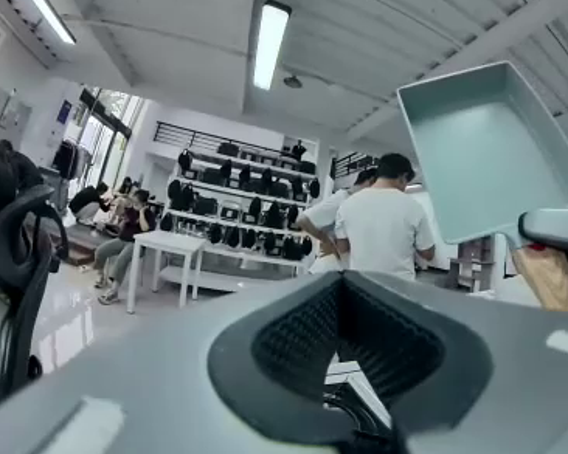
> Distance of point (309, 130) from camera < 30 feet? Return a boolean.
true
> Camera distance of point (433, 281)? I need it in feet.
16.0
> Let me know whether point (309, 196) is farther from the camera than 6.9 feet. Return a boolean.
true
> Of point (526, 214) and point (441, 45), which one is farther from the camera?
point (441, 45)
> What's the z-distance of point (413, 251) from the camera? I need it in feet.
3.6
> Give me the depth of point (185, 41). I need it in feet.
6.8
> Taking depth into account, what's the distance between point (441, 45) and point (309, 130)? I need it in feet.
8.6
